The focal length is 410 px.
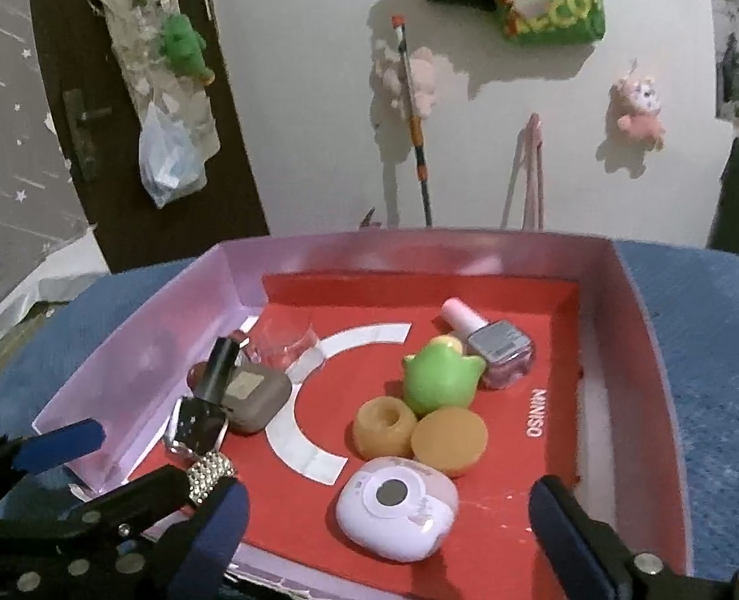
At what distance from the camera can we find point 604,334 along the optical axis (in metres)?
0.23

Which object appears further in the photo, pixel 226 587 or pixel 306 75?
pixel 306 75

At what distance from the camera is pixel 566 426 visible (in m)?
0.19

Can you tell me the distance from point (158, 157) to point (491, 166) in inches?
41.25

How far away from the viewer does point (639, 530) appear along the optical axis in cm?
10.9

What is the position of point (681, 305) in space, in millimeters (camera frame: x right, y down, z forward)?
(256, -8, 263)

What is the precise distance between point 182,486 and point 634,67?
1.51m

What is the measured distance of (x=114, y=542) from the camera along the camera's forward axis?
9.3 cm

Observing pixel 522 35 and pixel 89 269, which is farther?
pixel 522 35

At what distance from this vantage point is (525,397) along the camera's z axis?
0.21m

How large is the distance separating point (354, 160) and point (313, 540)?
1.42 m

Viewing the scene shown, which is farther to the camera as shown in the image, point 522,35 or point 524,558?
point 522,35

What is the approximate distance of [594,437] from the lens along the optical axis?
0.589 feet

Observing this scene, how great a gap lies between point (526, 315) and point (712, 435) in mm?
152

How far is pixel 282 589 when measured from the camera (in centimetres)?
11.2

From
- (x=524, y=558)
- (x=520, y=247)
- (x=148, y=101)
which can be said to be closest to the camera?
(x=524, y=558)

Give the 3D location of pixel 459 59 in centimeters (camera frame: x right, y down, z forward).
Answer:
(27.5, -80.3, 113.6)

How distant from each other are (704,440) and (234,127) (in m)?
1.61

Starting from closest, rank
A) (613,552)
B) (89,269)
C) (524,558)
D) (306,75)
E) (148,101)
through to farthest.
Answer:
(613,552) < (524,558) < (89,269) < (148,101) < (306,75)

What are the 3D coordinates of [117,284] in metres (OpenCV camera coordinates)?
(-0.388, -0.040, 0.540)

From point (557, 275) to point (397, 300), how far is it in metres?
0.12

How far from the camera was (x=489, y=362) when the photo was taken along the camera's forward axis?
0.22m

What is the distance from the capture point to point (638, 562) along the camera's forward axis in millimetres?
56
